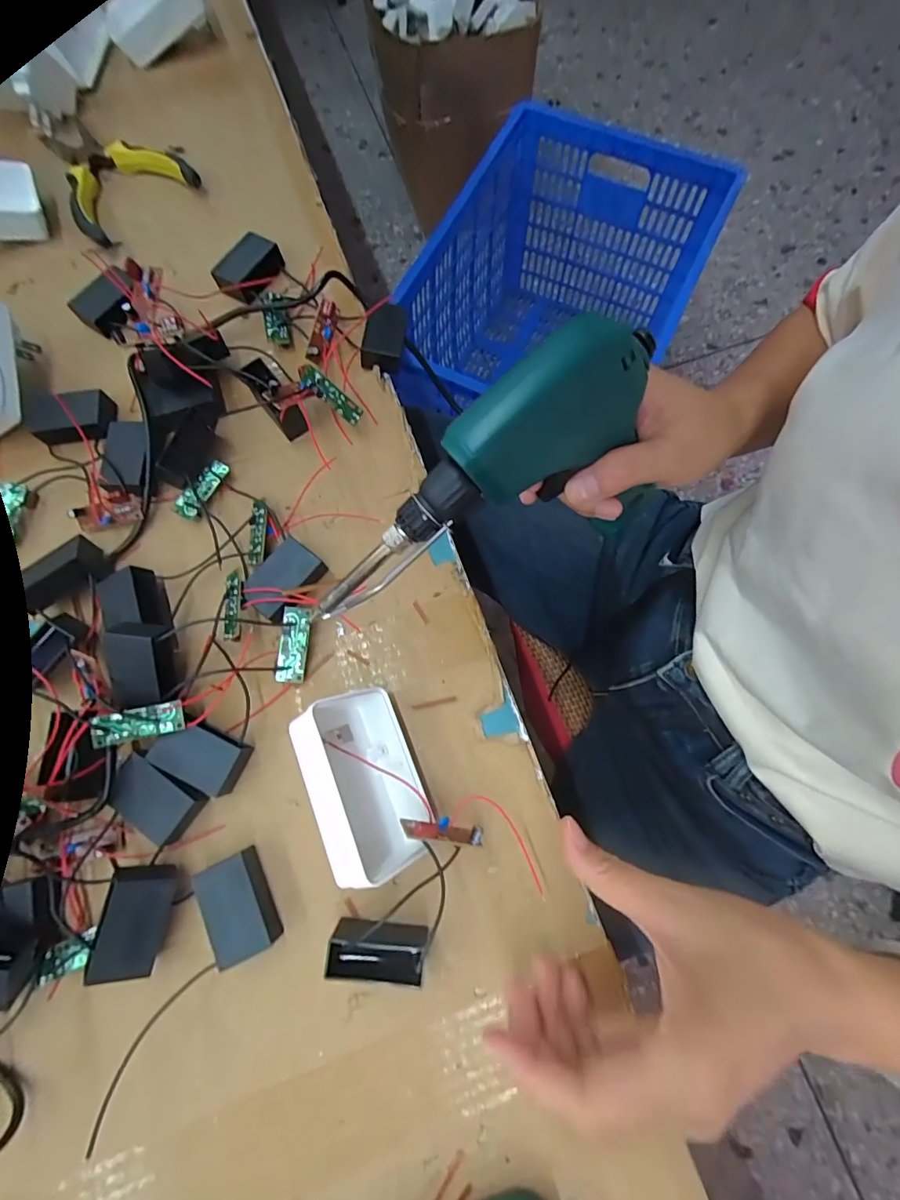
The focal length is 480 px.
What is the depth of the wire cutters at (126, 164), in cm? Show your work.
Edge pixels: (43, 136), (116, 247)
Real size: about 11.0 cm
Size in the image = sqrt((116 - 43)^2 + (247 - 136)^2) = 133 px
Depth = focal length * real size / size in the image = 480 * 11.0 / 133 = 39.7 cm
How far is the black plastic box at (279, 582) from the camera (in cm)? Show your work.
Edge pixels: (305, 547), (247, 606)
Real size: about 5.2 cm
Size in the image = sqrt((305 - 247)^2 + (606 - 547)^2) = 83 px
Depth = focal length * real size / size in the image = 480 * 5.2 / 83 = 30.1 cm
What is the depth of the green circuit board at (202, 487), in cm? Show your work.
Edge pixels: (221, 461), (182, 518)
Real size: about 4.6 cm
Size in the image = sqrt((221 - 182)^2 + (518 - 461)^2) = 69 px
Depth = focal length * real size / size in the image = 480 * 4.6 / 69 = 32.0 cm
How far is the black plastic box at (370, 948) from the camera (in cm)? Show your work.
Edge pixels: (328, 947), (425, 957)
Real size: about 5.0 cm
Size in the image = sqrt((425 - 328)^2 + (957 - 947)^2) = 98 px
Depth = focal length * real size / size in the image = 480 * 5.0 / 98 = 24.5 cm
